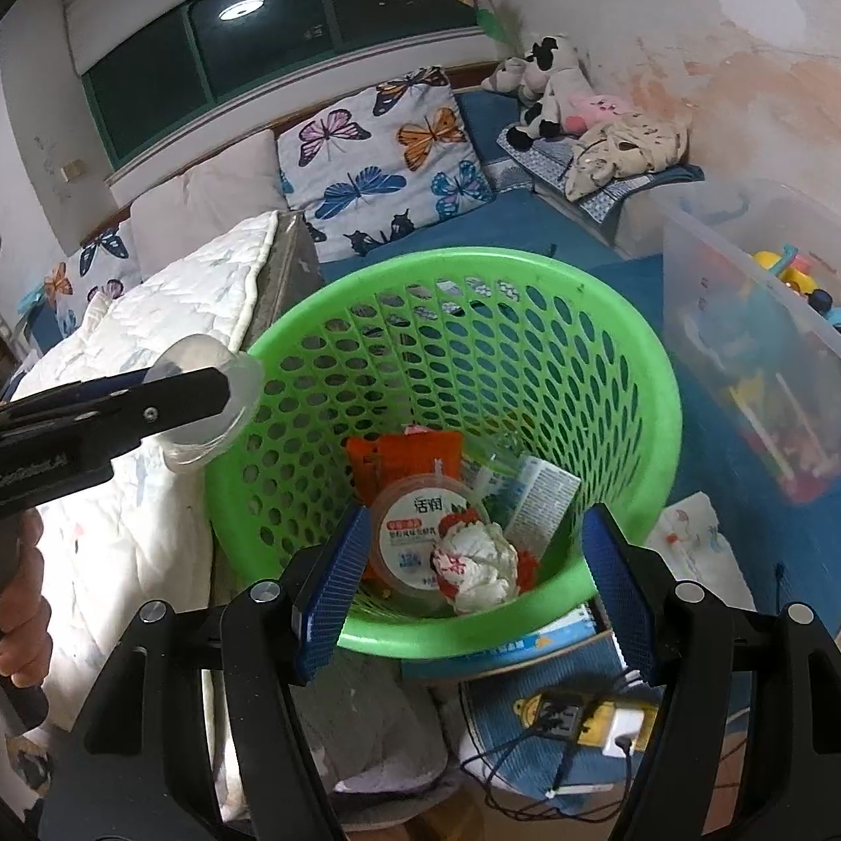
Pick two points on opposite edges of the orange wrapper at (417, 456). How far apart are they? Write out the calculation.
True span ≈ 8.9 cm
Edges: (351, 473), (463, 445)
Span in the image = √((463 − 351)² + (473 − 445)²) = 115 px
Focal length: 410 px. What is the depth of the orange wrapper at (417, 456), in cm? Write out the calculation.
Depth = focal length × true span ÷ span in the image = 410 × 8.9 ÷ 115 = 31.7 cm
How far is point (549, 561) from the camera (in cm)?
32.2
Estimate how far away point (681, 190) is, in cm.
48.8
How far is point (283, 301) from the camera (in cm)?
35.9
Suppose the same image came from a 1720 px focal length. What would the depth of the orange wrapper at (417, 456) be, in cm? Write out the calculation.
Depth = focal length × true span ÷ span in the image = 1720 × 8.9 ÷ 115 = 133.1 cm
